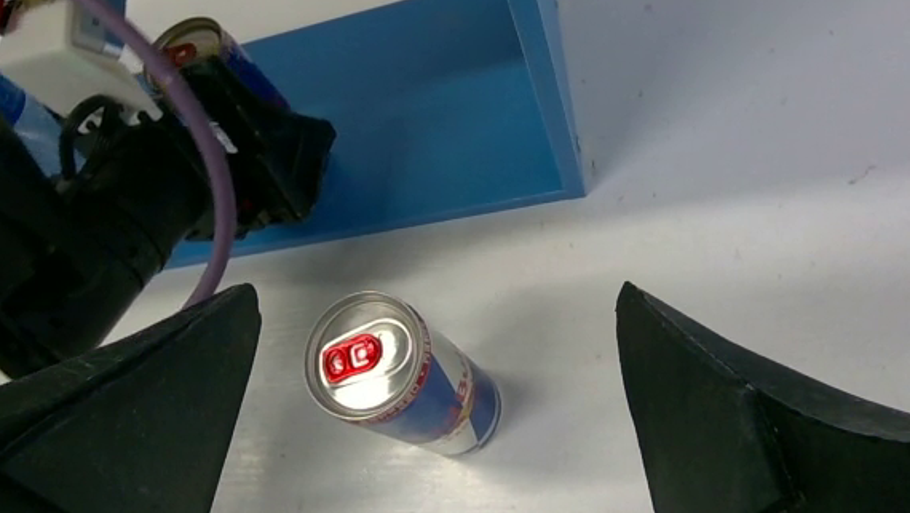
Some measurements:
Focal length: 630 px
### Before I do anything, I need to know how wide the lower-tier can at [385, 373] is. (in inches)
1.9 in.

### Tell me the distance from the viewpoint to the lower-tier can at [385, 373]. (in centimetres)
24.1 cm.

